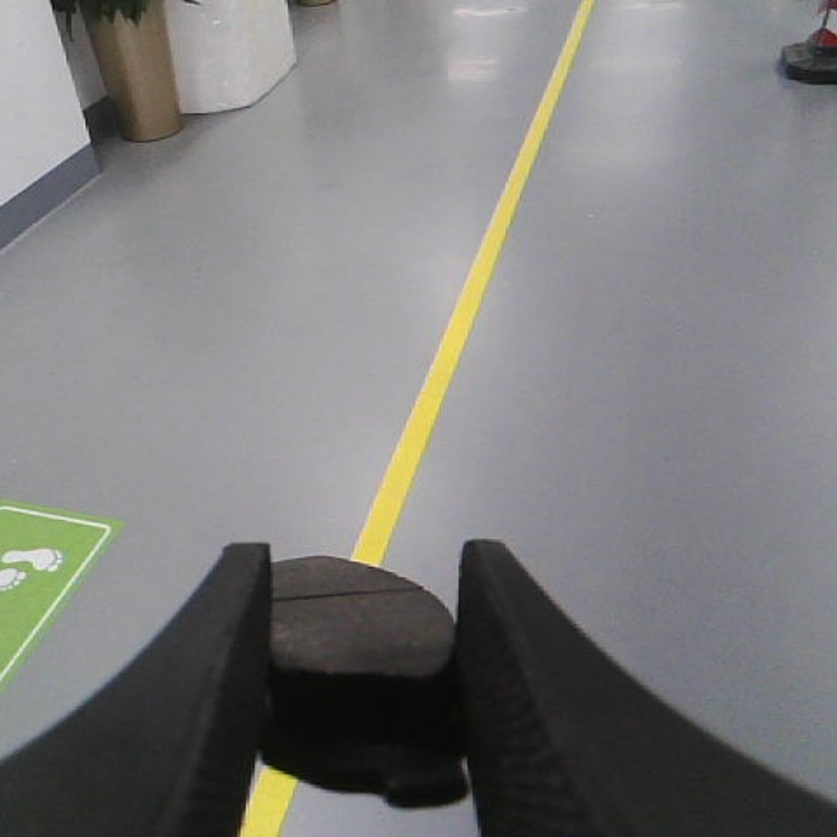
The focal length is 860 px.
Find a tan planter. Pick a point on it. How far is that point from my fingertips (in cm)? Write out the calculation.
Where the fingertips would meet: pixel (362, 603), depth: about 12.0 cm
Tan planter: pixel (133, 51), depth: about 304.1 cm
Forward = object depth - fingertip depth = 304.1 - 12.0 = 292.1 cm
Right of the fingertips: about -79.9 cm
Down from the fingertips: about -121.5 cm
Distance = sqrt(forward^2 + right^2 + down^2) = sqrt(292.1^2 + (-79.9)^2 + (-121.5)^2) = 326.3 cm
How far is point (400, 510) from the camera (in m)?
1.553
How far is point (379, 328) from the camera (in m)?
2.044
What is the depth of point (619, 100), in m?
3.122
